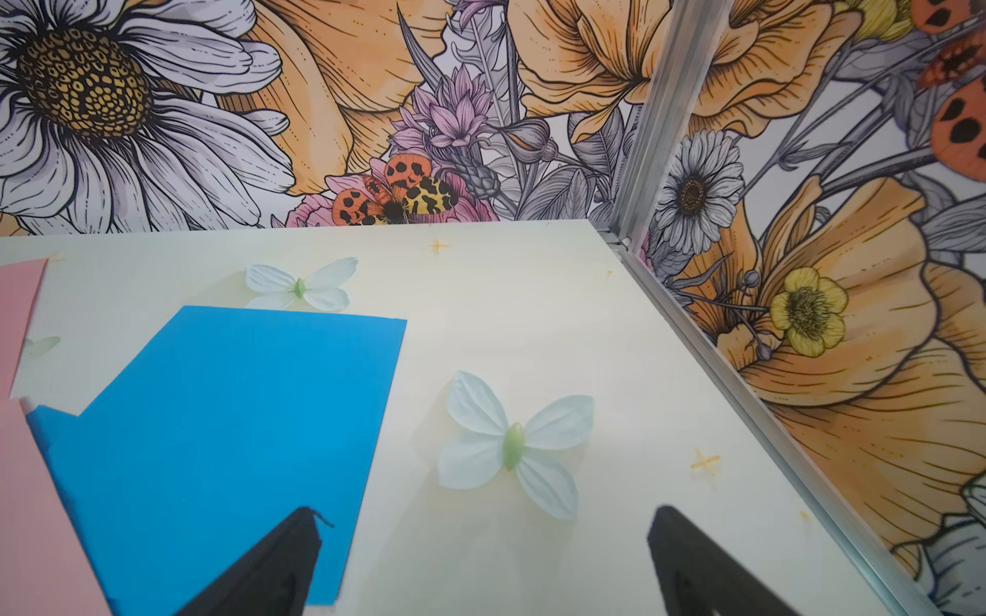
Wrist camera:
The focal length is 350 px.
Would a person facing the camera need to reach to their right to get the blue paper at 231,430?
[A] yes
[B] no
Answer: A
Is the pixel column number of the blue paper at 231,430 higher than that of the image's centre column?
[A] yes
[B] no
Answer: B
